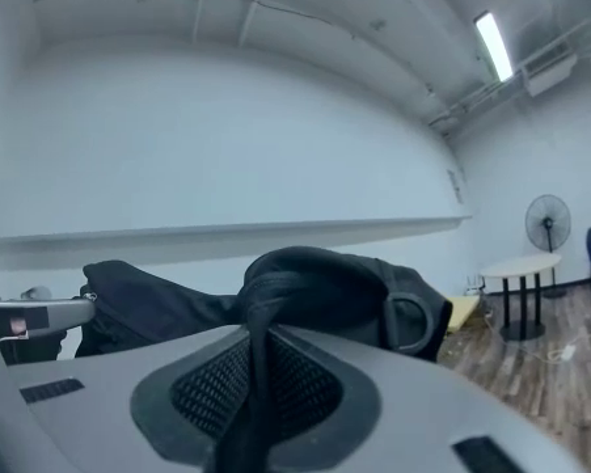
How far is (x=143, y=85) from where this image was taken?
0.775 m

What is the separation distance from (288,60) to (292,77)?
266mm

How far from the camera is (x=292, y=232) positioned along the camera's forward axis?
4.018ft

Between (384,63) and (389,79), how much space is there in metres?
0.268

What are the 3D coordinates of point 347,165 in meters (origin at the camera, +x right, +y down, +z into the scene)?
(0.400, -0.523, 1.431)

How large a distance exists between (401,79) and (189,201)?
2647 mm

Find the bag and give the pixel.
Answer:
(323, 287)

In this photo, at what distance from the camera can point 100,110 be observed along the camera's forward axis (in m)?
0.630

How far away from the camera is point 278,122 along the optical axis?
1.198m

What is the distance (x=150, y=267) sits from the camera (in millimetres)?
784

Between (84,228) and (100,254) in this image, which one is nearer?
(84,228)

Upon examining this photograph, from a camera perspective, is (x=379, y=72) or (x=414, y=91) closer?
(x=379, y=72)

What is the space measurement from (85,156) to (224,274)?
94.1 cm

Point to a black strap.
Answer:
(254, 397)

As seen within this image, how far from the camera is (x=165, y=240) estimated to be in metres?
0.848

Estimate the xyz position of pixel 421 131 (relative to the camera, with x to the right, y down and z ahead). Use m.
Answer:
(1.861, -1.471, 2.480)

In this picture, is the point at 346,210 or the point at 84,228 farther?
the point at 346,210

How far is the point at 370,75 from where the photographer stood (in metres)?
1.786

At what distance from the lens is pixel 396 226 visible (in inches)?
70.41
